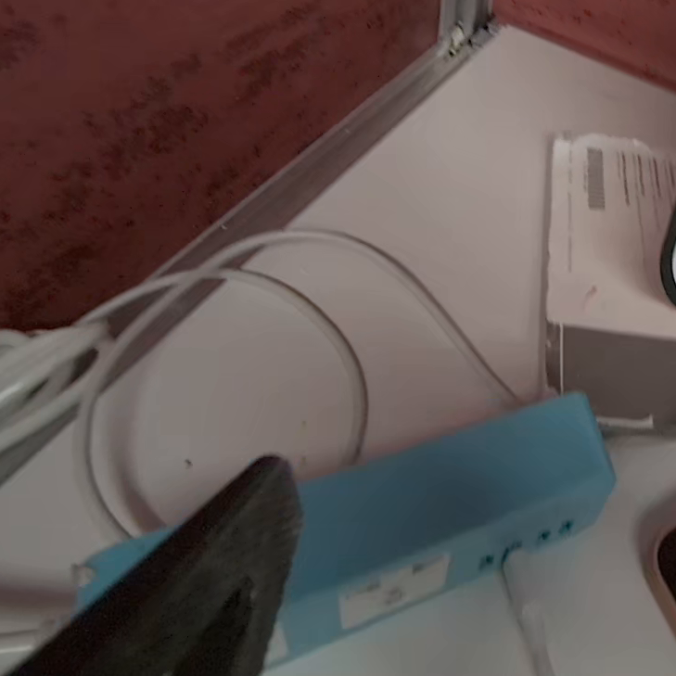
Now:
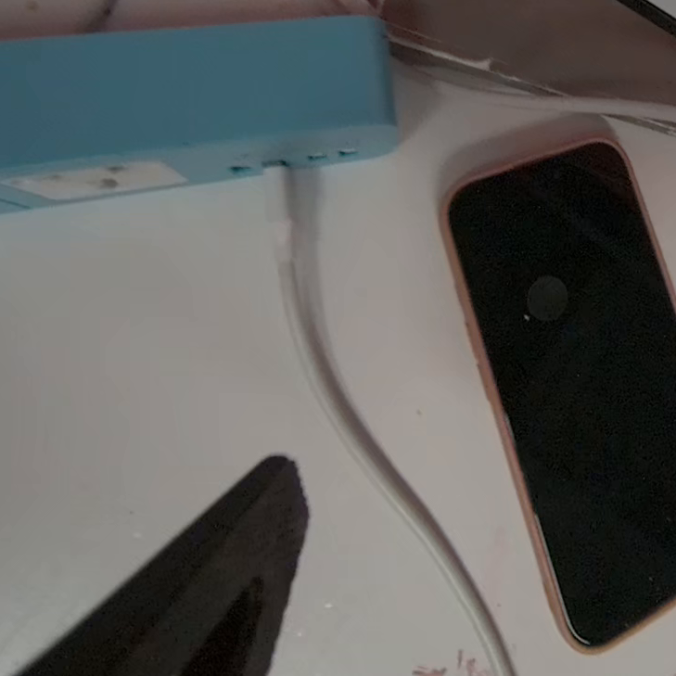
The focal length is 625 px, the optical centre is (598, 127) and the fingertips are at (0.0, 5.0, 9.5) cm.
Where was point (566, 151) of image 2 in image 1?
out of view
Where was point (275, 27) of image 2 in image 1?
[501, 421]
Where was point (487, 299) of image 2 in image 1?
out of view
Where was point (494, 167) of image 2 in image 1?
out of view
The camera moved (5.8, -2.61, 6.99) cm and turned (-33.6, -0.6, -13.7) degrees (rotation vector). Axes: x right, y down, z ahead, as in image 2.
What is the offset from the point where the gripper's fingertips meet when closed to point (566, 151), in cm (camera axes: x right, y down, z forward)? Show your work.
Match in image 1: out of view, so can't triangulate
Depth by eye ≈ 23.6 cm
Right of the camera = (x - centre x) × depth / focal length = (566 - 598) × 23.6 / 625 = -1.2 cm
Down from the camera = (y - centre y) × depth / focal length = (151 - 127) × 23.6 / 625 = 0.9 cm
From the fingertips = (right, down, depth) - fingertips = (-1.2, 0.9, 23.6) - (0.0, 5.0, 9.5) = (-1.2, -4.1, 14.1) cm
Between the fingers? no
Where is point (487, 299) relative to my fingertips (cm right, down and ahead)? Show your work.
Match in image 1: out of view, so can't triangulate
Depth by eye ≈ 21.3 cm
Right of the camera ≈ -3.8 cm
Down from the camera ≈ 5.5 cm
From the fingertips = (right, down, depth) - fingertips = (-3.8, 5.5, 21.3) - (0.0, 5.0, 9.5) = (-3.8, 0.5, 11.8) cm
Between the fingers? no
